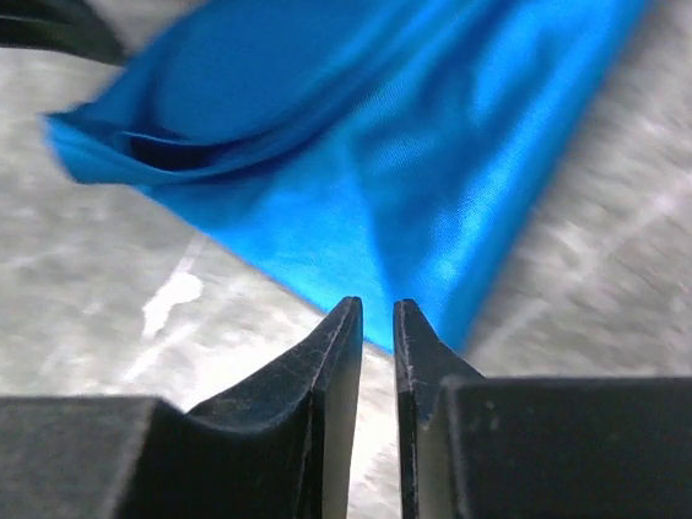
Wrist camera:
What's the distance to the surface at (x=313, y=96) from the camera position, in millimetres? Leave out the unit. 213
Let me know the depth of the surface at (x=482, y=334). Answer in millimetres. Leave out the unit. 186
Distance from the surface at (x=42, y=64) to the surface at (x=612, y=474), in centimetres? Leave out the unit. 32.2
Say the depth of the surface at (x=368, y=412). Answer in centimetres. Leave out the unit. 19.8
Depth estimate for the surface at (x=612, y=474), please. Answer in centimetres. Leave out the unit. 2.9
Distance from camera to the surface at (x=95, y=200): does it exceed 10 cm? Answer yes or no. Yes
